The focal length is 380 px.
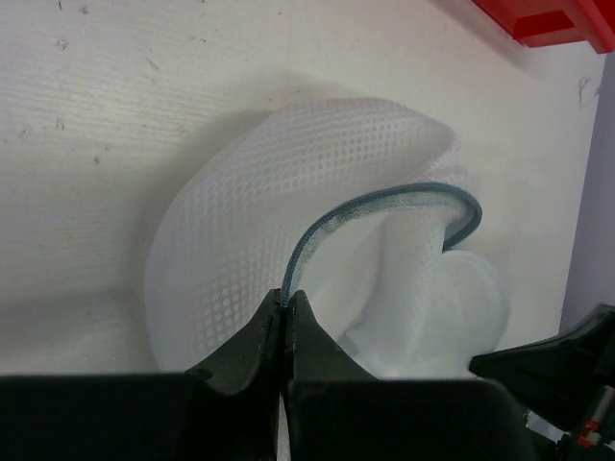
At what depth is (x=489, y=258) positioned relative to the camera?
421 millimetres

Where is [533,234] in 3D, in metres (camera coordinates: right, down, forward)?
(0.295, 0.002, 0.499)

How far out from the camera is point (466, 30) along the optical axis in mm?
321

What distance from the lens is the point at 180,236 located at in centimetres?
17.1

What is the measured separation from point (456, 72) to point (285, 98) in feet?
0.61

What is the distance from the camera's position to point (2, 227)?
140 millimetres

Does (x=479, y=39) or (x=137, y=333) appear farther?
(x=479, y=39)

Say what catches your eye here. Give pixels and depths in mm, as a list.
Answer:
- laundry bag (279, 182): 184 mm
- pale table (106, 106): 156 mm
- red tray (553, 19): 327 mm

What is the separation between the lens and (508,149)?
1.344 ft

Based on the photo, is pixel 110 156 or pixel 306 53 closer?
pixel 110 156

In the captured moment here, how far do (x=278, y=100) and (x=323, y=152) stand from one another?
0.148 feet

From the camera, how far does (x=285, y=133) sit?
19.1 centimetres

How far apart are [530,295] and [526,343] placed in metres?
0.08

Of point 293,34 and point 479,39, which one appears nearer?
point 293,34

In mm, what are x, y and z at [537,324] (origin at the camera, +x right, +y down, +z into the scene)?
(344, 139, 570)

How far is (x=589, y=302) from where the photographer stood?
2.151 ft

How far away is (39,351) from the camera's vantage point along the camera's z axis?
0.505 feet

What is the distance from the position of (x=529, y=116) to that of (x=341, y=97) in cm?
30.8
